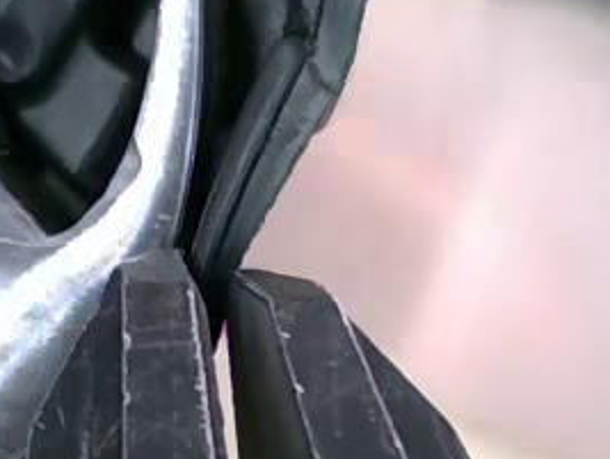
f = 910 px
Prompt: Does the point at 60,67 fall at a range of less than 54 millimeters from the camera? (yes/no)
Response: No.

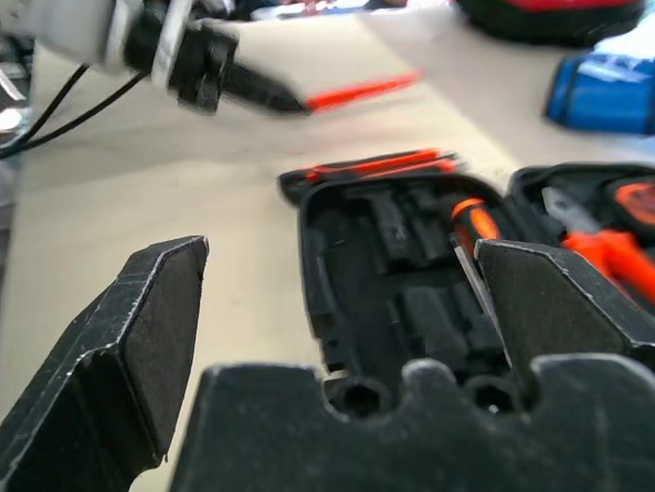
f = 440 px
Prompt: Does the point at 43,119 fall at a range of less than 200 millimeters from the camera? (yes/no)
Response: No.

